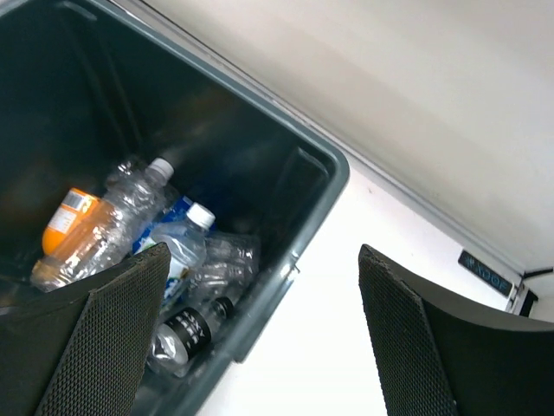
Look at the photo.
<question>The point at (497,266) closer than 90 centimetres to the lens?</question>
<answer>yes</answer>
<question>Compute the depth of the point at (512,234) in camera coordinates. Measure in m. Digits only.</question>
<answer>0.606</answer>
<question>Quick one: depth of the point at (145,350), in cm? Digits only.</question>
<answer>12.4</answer>
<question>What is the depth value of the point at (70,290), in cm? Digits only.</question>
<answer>9.2</answer>
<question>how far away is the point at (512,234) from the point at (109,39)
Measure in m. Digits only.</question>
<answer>0.680</answer>
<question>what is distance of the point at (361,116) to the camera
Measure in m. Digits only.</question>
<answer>0.626</answer>
